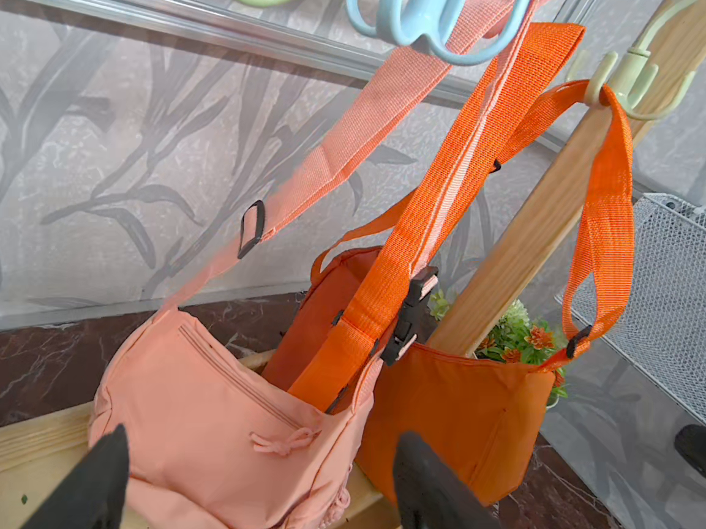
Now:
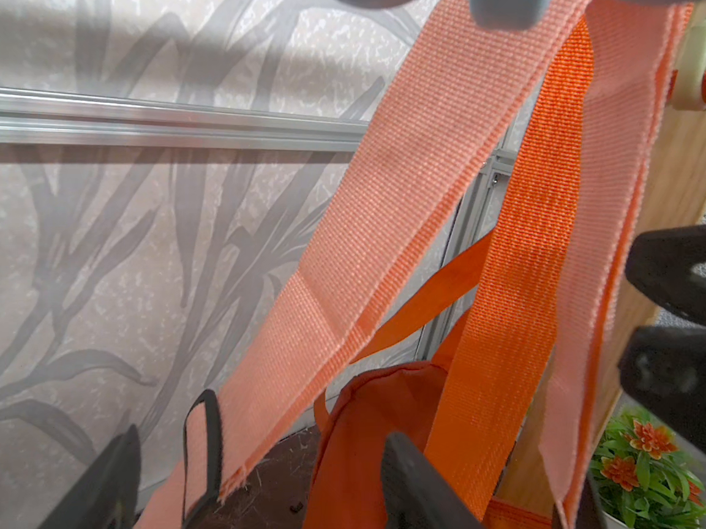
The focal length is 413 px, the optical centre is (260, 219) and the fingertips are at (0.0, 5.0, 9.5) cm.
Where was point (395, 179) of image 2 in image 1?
[376, 107]
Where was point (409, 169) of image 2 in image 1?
[383, 103]
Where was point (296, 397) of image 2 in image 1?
[305, 200]
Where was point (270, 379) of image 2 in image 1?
[295, 192]
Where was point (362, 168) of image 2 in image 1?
[364, 97]
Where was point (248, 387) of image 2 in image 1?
[283, 197]
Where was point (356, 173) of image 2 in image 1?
[361, 99]
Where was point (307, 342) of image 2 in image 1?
[317, 177]
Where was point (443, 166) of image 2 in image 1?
[396, 105]
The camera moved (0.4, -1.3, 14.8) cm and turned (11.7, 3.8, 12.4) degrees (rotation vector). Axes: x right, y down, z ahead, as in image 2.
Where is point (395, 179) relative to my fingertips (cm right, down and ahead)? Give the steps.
Same point in image 1: (376, 107)
Lens distortion: small
Without the rotation = (376, 107) rotated by (-11.7, -3.8, -12.4) degrees = (327, 176)
Shift in x = 327 − 395 = -68 px
Pixels from centre = 327 − 260 = 67 px
Depth = (focal length × move right − pixels from centre × move ahead) / shift = (413 × 0.4 − 67 × 14.8) / (-68) = (165.2 − 991.6) / (-68) = -826.4 / (-68) = 12.2 cm
Right of the camera = (x − centre x) × depth / focal length = (395 − 260) × 12.2 / 413 = 4.0 cm
Down from the camera = (y − centre y) × depth / focal length = (179 − 219) × 12.2 / 413 = -1.2 cm
Offset = (right, down, depth) − fingertips = (4.0, -1.2, 12.2) − (0.0, 5.0, 9.5) = (4.0, -6.2, 2.7) cm
Between the fingers? no
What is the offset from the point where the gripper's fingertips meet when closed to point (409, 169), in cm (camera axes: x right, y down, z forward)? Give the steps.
Same point in image 1: (383, 103)
Lens distortion: small
Without the rotation = (383, 103) rotated by (-11.7, -3.8, -12.4) degrees = (332, 171)
Shift in x = 332 − 409 = -77 px
Pixels from centre = 332 − 260 = 72 px
Depth = (focal length × move right − pixels from centre × move ahead) / shift = (413 × 0.4 − 72 × 14.8) / (-77) = (165.2 − 1065.6) / (-77) = -900.4 / (-77) = 11.7 cm
Right of the camera = (x − centre x) × depth / focal length = (409 − 260) × 11.7 / 413 = 4.2 cm
Down from the camera = (y − centre y) × depth / focal length = (169 − 219) × 11.7 / 413 = -1.4 cm
Offset = (right, down, depth) − fingertips = (4.2, -1.4, 11.7) − (0.0, 5.0, 9.5) = (4.2, -6.4, 2.2) cm
Between the fingers? no
